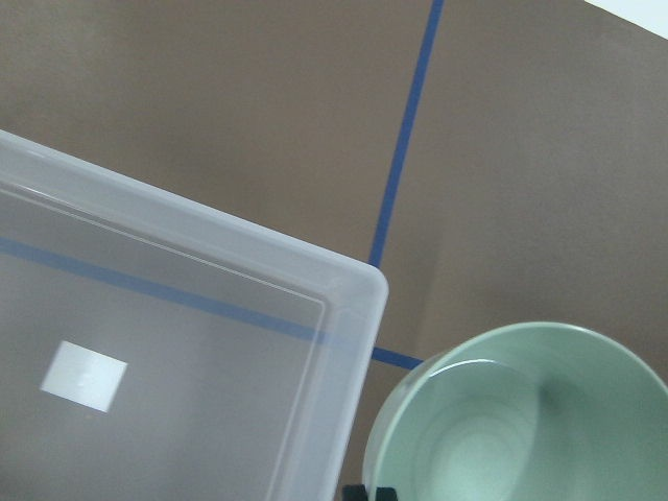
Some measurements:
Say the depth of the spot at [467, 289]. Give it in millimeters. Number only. 401
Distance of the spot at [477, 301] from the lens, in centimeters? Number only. 40.2
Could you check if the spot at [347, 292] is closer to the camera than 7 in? No.
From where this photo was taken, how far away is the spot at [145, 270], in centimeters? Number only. 34.9
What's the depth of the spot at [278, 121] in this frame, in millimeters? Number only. 390
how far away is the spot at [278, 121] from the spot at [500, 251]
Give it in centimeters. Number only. 21.5
